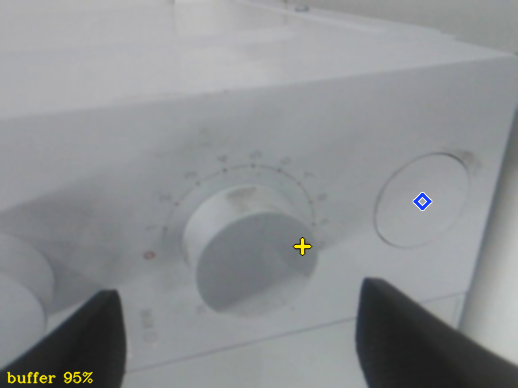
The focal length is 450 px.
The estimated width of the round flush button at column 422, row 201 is 0.034 m.
